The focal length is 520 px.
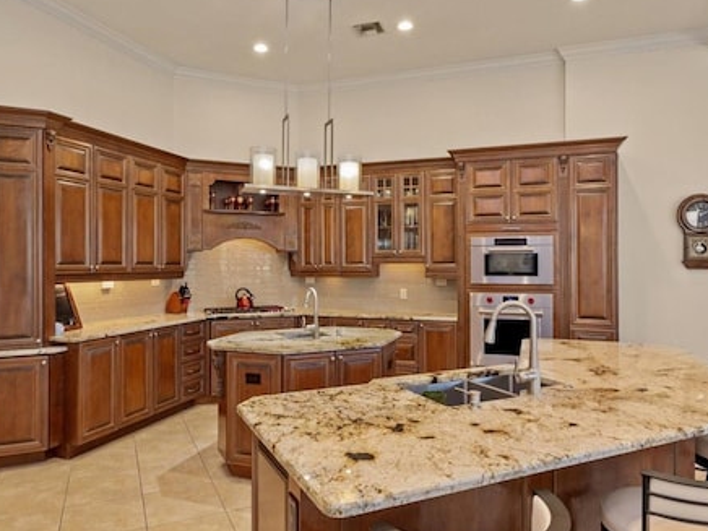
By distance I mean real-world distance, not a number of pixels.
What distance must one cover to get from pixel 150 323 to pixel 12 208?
157cm

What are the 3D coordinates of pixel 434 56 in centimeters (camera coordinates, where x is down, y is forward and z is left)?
(-219, 553, -84)

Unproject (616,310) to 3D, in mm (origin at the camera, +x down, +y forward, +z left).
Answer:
(409, 4749, -2348)

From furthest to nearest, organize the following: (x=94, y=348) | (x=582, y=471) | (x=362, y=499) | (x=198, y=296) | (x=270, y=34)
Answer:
(x=198, y=296) → (x=270, y=34) → (x=94, y=348) → (x=582, y=471) → (x=362, y=499)

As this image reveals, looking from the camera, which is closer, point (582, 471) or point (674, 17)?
point (582, 471)

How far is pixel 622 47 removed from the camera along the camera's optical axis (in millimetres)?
5114

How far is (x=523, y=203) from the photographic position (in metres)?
5.02

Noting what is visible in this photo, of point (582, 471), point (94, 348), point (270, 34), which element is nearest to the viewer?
point (582, 471)

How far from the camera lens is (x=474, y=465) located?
5.00 feet

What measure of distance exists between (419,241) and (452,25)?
2138 millimetres

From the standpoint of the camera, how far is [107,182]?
465cm

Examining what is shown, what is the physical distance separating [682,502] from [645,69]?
4.66 meters

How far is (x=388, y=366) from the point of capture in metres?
4.15

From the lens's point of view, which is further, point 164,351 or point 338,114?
point 338,114

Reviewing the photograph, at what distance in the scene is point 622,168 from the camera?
16.7 feet

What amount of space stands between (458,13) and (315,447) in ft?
13.7

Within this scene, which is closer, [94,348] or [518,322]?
[94,348]

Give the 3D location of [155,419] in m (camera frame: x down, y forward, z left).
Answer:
(1.51, 5.06, 1.94)

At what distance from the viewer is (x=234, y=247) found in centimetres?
621

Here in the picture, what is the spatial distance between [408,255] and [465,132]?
151 cm

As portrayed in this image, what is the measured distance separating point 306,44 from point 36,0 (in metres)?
2.32

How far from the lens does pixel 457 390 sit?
8.34ft

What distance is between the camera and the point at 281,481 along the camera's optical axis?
5.86 ft
